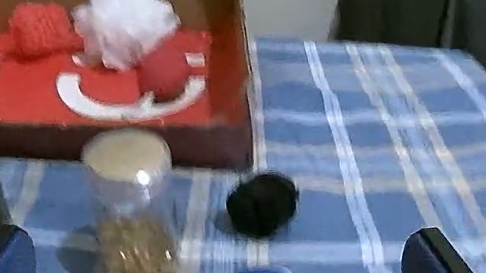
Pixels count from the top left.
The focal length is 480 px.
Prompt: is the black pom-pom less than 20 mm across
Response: No.

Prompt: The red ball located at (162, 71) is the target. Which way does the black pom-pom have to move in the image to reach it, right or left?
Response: Left.

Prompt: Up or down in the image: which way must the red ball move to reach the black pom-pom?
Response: Down.

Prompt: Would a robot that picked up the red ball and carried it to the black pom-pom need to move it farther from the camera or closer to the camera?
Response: Closer.

